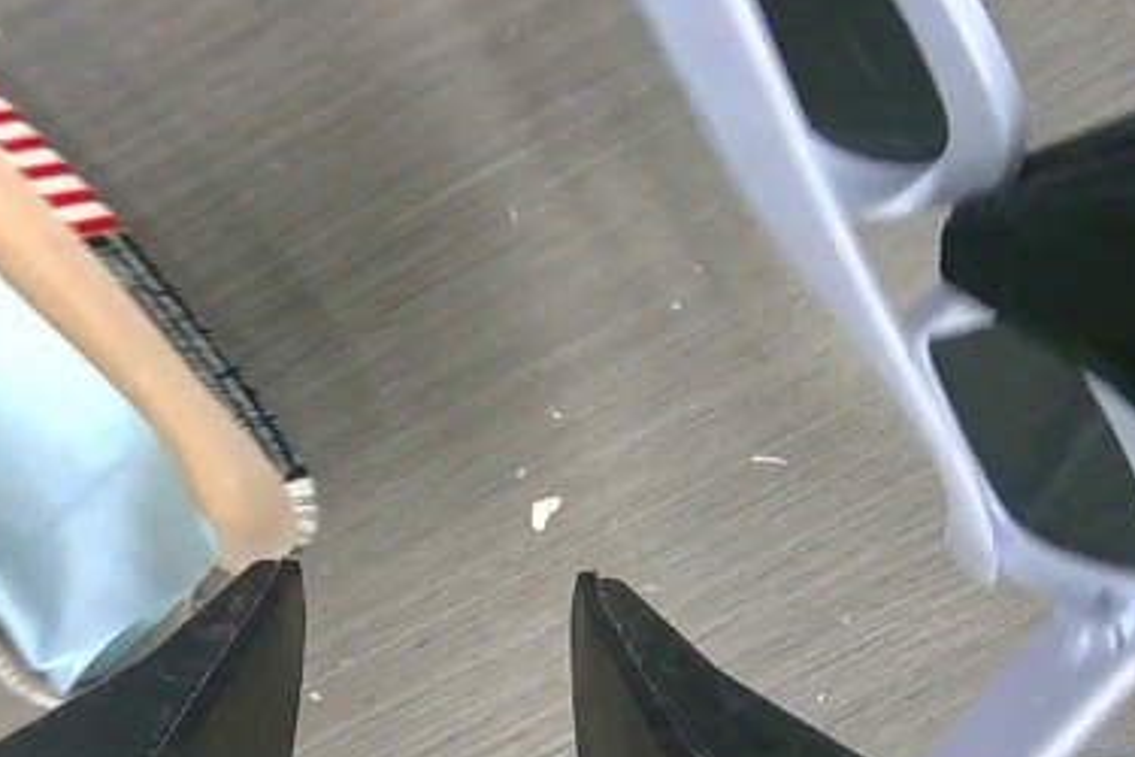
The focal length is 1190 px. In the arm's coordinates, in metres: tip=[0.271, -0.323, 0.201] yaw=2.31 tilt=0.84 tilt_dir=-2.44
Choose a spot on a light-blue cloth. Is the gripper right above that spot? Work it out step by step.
Light-blue cloth: pixel (1, 452)
Going straight down, the gripper lands at: (407, 488)
Gap right in the image ≈ -0.105 m
Gap up in the image ≈ 0.010 m
Image right, in the arm's axes = (cos(yaw), sin(yaw)) = (cos(2.31), sin(2.31)) = (-0.674, 0.739)
Image up, in the arm's axes = (-sin(yaw), cos(yaw)) = (-0.739, -0.674)
Move = gap right × image right + gap up × image up = -0.105 × (-0.674, 0.739) + 0.010 × (-0.739, -0.674) = (0.063, -0.084) m
Goal = tip + move = (0.271, -0.323) + (0.063, -0.084) = (0.334, -0.407) m
Length of the move = √(0.063² + (-0.084)²) = 0.105 m
Lined up (within 0.02 m)? 0.105 ≥ 0.02, so no
